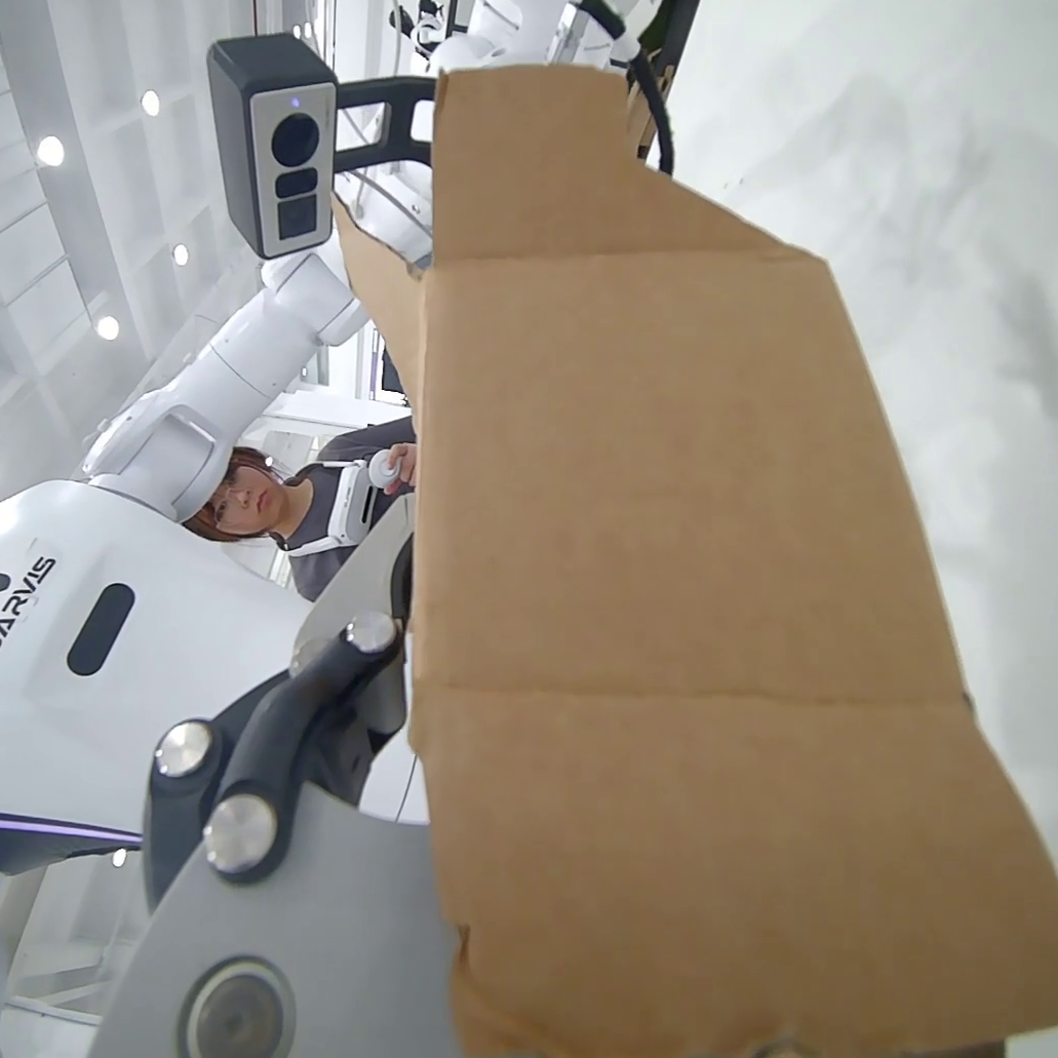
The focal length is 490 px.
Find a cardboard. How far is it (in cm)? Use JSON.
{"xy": [723, 811], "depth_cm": 5.1}
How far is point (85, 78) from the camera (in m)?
3.661
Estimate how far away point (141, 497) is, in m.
0.487
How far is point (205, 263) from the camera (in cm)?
561.8
